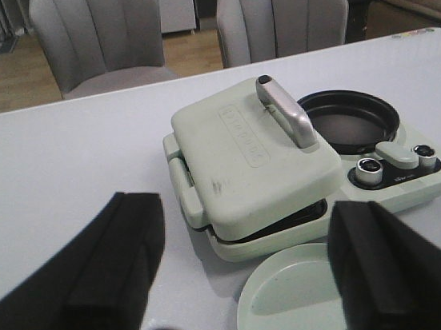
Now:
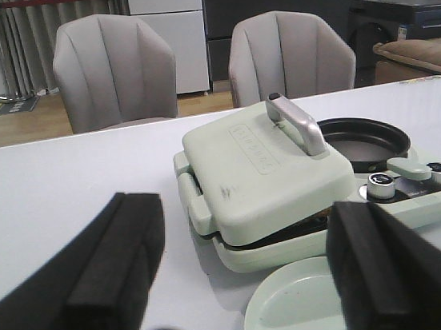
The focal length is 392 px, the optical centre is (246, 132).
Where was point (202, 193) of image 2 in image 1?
[193, 184]
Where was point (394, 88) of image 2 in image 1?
[386, 44]
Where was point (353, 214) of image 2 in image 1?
on the gripper
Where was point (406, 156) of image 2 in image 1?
[394, 136]
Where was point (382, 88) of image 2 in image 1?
[374, 43]
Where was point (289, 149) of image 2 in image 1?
[279, 139]
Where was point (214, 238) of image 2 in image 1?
[206, 230]
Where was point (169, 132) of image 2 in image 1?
[157, 97]
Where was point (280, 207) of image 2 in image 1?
[271, 204]
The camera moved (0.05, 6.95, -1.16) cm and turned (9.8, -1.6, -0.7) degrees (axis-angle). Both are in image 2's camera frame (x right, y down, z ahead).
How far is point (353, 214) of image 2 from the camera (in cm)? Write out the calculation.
Match in image 1: it moves with the camera, so can't triangulate
Estimated depth ≈ 10.3 cm
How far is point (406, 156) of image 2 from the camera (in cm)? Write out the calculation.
Match in image 1: (394, 136)
Lens distortion: small
Corrected for the turn = (394, 136) rotated by (-9.8, 1.6, 0.7) degrees = (409, 206)
Disparity in y = 206 - 156 = 50 px
Pixels from centre = 206 - 132 = 74 px
Depth = (focal length * move down - pixels from centre * move ahead) / disparity = (392 * 6.95 - 74 * (-1.16)) / 50 = (2724.4 - (-85.84)) / 50 = 2810.24 / 50 = 56.2 cm
